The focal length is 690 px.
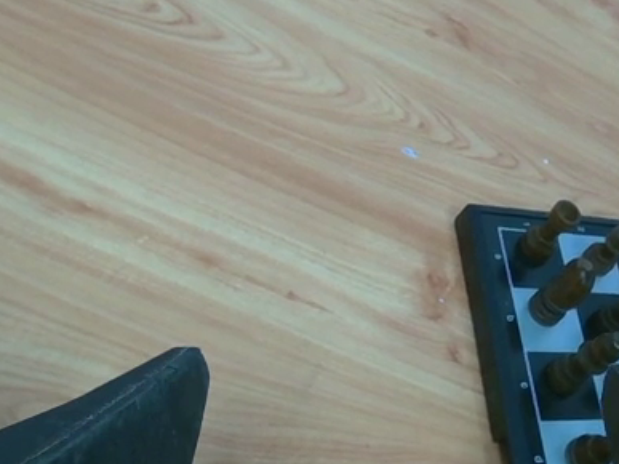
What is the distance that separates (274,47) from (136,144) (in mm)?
97

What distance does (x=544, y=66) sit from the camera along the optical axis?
0.421 metres

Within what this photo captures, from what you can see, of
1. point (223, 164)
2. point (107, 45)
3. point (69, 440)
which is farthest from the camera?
point (107, 45)

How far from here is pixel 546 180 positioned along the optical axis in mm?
370

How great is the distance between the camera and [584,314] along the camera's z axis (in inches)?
12.09

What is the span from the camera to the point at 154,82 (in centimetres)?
34.4

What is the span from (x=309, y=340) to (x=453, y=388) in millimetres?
66

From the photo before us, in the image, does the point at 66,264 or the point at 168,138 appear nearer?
the point at 66,264

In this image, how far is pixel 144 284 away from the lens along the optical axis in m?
0.288

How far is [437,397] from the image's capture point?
28.8 centimetres

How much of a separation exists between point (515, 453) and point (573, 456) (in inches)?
0.92

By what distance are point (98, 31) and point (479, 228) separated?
0.204 meters

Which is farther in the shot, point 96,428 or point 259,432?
point 259,432

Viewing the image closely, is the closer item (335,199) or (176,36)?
(335,199)

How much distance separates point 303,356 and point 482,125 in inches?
6.92

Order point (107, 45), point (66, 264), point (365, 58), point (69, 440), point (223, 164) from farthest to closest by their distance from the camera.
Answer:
1. point (365, 58)
2. point (107, 45)
3. point (223, 164)
4. point (66, 264)
5. point (69, 440)

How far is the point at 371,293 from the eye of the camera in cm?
30.8

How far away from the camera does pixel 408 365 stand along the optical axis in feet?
0.962

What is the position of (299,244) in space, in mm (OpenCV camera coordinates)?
(-3, 6, 314)

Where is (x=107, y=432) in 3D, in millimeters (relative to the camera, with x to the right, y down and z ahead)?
(-30, 30, 105)

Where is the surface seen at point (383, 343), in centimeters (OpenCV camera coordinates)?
(3.2, 4.8, 29.7)

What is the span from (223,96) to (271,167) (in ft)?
0.147

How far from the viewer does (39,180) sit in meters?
0.303
